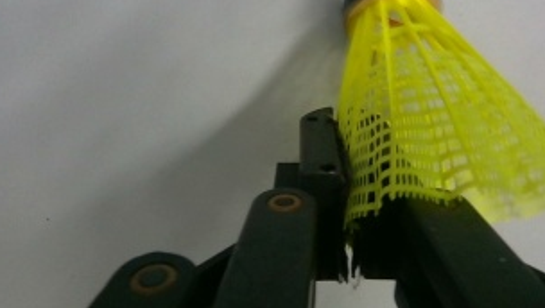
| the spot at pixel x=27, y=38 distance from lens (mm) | 106 |
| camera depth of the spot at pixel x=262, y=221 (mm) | 69 |
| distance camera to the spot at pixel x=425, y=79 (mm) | 81 |
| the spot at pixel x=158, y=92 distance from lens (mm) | 112 |
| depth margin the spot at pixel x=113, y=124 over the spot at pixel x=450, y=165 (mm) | 33 |
